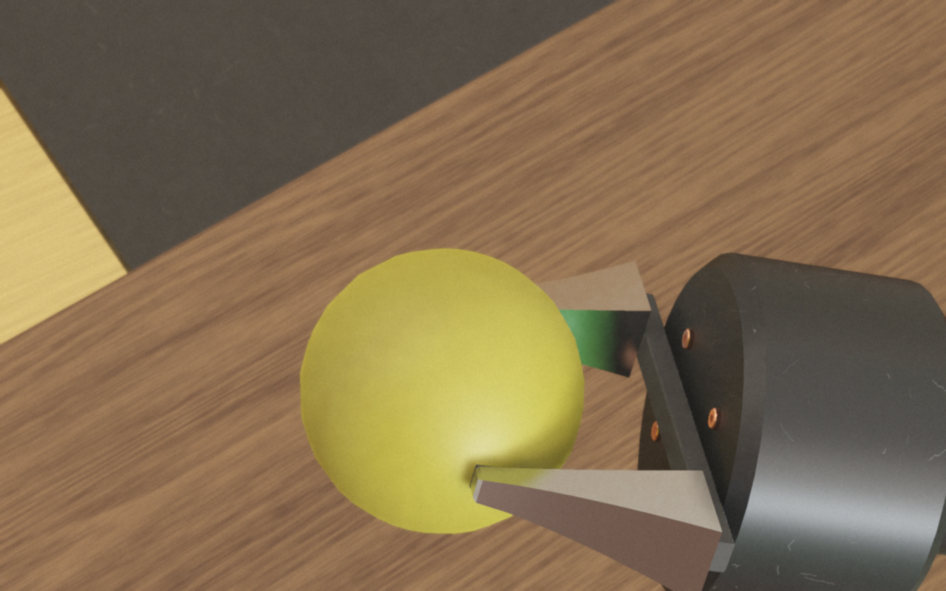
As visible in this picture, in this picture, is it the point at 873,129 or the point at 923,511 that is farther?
the point at 873,129

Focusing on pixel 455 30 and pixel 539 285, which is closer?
pixel 539 285

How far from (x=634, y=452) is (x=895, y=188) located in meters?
0.159

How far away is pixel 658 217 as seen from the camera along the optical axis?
1074 millimetres

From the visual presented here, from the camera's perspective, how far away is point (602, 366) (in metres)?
0.758

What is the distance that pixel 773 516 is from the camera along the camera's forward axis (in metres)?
0.694

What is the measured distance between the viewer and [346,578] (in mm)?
973

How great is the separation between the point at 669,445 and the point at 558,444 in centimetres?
3.5

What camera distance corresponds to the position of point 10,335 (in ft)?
5.007

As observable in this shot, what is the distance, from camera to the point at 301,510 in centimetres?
98.1

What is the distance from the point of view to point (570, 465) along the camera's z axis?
3.327 ft

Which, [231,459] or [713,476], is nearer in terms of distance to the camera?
[713,476]

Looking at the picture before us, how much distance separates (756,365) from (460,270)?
2.79 inches

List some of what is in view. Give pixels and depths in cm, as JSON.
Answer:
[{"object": "ball", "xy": [438, 386], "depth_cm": 68.2}]

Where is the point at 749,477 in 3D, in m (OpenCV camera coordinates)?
(0.062, 0.041, 0.690)

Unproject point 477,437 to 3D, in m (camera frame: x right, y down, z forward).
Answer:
(0.001, 0.032, 0.684)

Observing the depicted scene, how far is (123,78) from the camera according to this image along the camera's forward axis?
7.148 feet

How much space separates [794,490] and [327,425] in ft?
0.351
